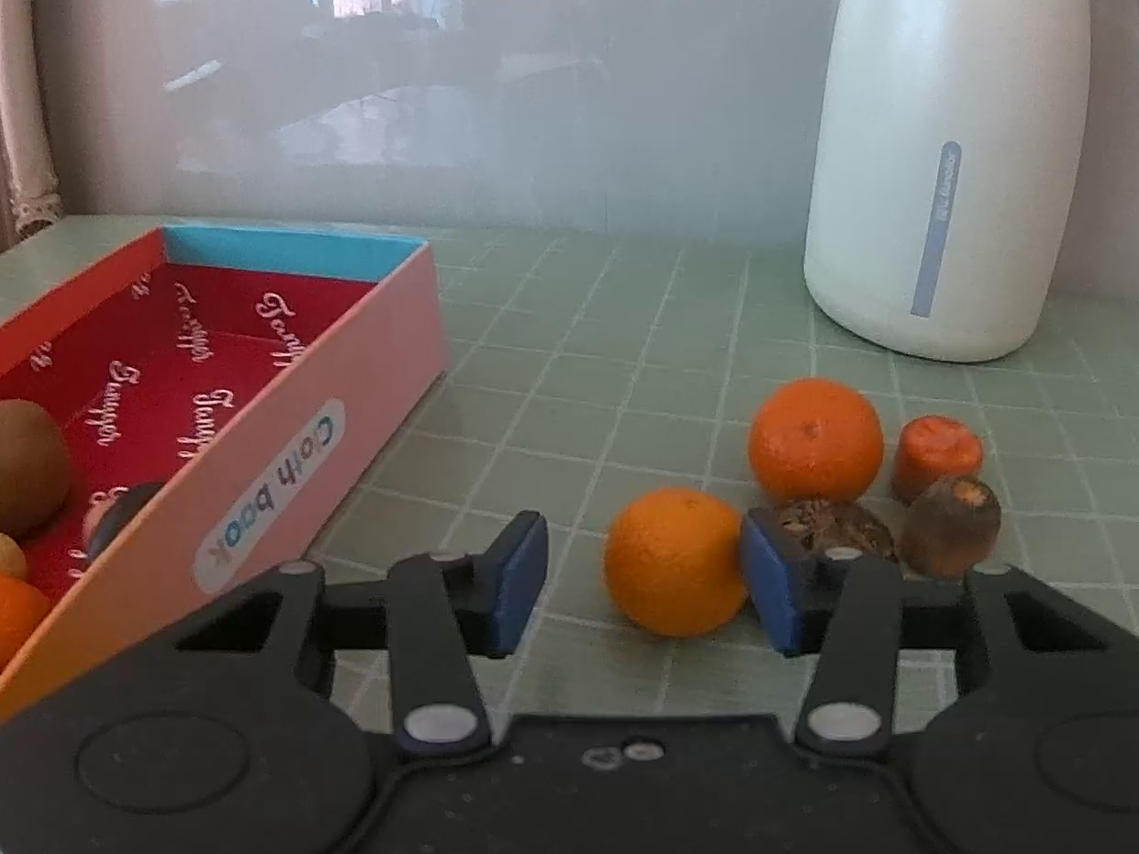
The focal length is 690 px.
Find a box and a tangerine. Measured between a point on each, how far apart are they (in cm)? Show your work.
Box: at (235, 366), depth ≈ 27.1 cm
Tangerine: at (816, 440), depth ≈ 19.3 cm
Difference across the image ≈ 23.5 cm
Depth difference = 27.1 - 19.3 = 7.8 cm
Straight-line distance = √(difference across the image² + depth difference²) = √(23.5² + 7.8²) = 24.8 cm
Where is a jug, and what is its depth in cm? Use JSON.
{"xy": [959, 55], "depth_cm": 23.1}
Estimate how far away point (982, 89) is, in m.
0.233
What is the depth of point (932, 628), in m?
0.082
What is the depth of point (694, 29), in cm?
36.4
